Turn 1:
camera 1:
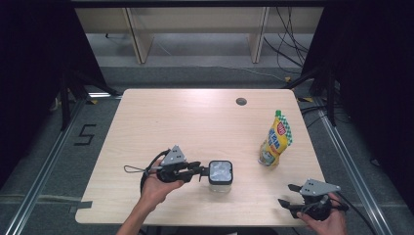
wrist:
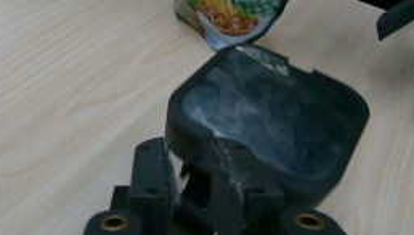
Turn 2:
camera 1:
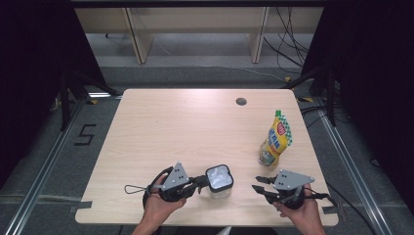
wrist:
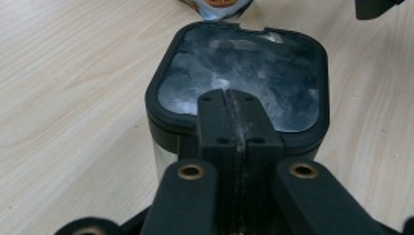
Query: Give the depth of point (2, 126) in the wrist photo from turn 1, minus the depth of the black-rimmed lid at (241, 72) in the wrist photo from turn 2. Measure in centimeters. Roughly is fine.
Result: 8
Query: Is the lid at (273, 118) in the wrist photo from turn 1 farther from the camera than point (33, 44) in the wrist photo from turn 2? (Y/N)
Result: N
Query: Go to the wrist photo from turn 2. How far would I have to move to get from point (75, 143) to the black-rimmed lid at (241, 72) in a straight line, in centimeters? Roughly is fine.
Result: 14
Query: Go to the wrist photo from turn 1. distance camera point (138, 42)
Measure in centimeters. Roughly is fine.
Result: 32
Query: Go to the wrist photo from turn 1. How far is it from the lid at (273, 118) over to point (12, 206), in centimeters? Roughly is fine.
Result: 15
